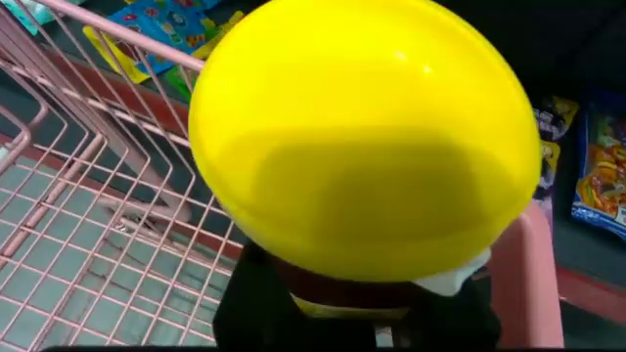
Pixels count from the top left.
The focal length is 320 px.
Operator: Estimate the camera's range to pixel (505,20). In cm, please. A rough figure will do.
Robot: 45 centimeters.
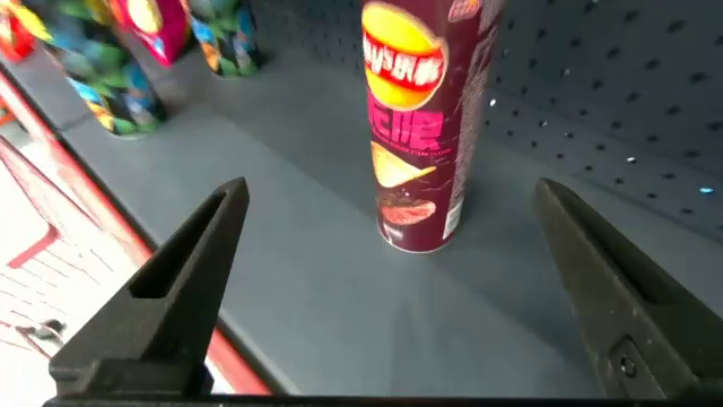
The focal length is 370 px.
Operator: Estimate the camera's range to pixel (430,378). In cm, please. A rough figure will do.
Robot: 23 centimeters.
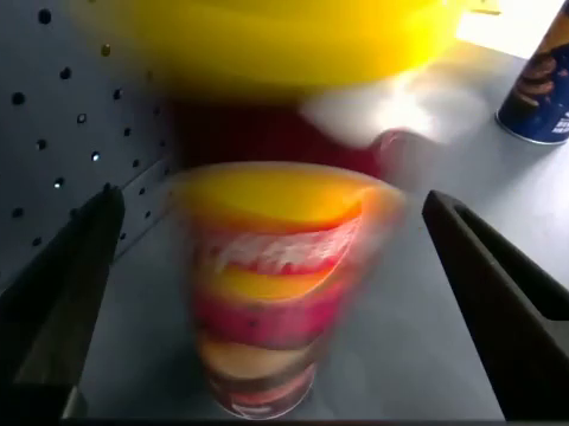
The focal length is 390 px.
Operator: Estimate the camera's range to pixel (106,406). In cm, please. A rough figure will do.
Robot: 21 centimeters.
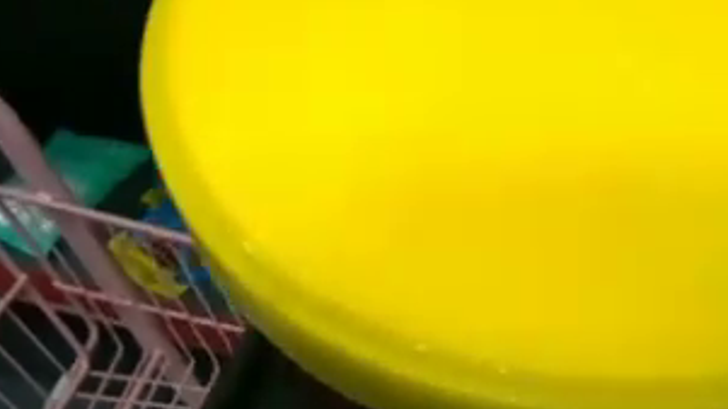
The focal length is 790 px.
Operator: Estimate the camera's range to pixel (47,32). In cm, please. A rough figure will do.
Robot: 112 centimeters.
